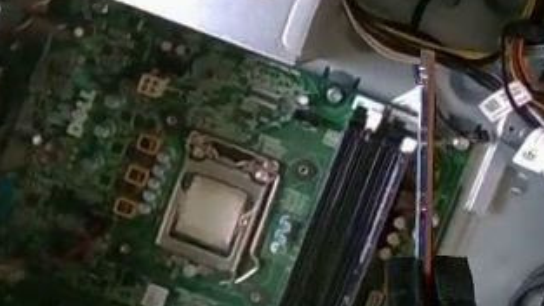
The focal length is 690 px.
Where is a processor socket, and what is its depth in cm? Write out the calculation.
Location: (216, 218)
Opposite edges: (203, 264), (240, 148)
Span in pixels = √((240 - 203)² + (264 - 148)²) = 122 px
True span ≈ 6.6 cm
Depth = focal length × true span / span in pixels = 690 × 6.6 / 122 = 37.3 cm
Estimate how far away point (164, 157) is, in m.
0.360
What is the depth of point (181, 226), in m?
0.366
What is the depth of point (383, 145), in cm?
35.9
